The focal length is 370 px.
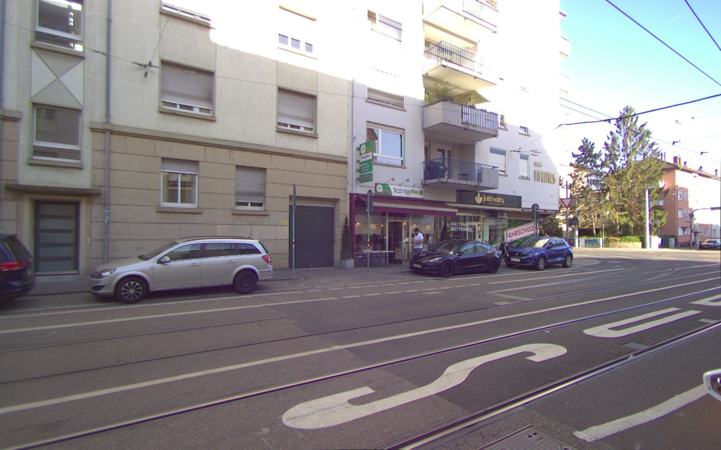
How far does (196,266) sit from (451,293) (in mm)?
6573

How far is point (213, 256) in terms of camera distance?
9.83 meters

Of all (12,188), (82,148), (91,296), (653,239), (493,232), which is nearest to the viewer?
(91,296)

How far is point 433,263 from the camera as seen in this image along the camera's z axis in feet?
47.9

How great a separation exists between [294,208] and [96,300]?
8091 millimetres

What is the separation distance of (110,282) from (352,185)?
10.2 meters

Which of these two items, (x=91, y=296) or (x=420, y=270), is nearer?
(x=91, y=296)

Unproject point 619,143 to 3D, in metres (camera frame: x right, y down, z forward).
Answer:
(39.10, -12.40, 56.55)

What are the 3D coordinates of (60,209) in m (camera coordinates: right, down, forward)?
(-9.44, -0.55, 11.53)

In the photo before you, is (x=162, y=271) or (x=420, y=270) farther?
(x=420, y=270)

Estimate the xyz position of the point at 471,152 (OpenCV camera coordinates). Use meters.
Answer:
(6.31, -4.21, 21.51)

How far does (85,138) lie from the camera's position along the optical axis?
11.5 metres

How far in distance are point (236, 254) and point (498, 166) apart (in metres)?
17.8

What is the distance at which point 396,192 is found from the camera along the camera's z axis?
1818cm

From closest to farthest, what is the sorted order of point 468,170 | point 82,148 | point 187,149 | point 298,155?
point 82,148 → point 187,149 → point 298,155 → point 468,170

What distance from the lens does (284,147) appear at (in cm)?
1489

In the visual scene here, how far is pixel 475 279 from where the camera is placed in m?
12.4

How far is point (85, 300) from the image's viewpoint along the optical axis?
28.2 feet

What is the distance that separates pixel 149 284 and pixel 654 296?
40.3 feet

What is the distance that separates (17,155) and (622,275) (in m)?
19.7

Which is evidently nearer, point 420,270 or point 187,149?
point 187,149

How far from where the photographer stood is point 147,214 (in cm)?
1234

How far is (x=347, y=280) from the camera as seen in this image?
490 inches
